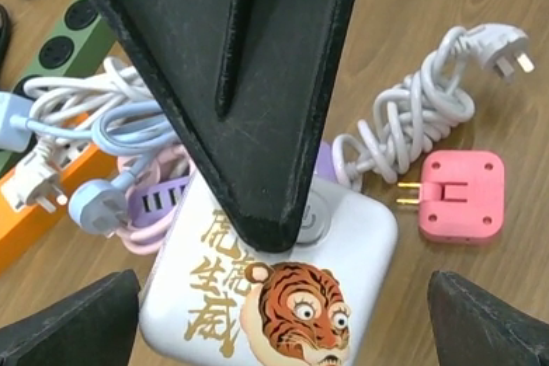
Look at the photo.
### Along the approach axis only, how far from the fingertips to the red cube adapter at (459, 198)? Measure in centimeters.
16.7 cm

### Do we move right or left to line up with the red cube adapter at (459, 198)?
Right

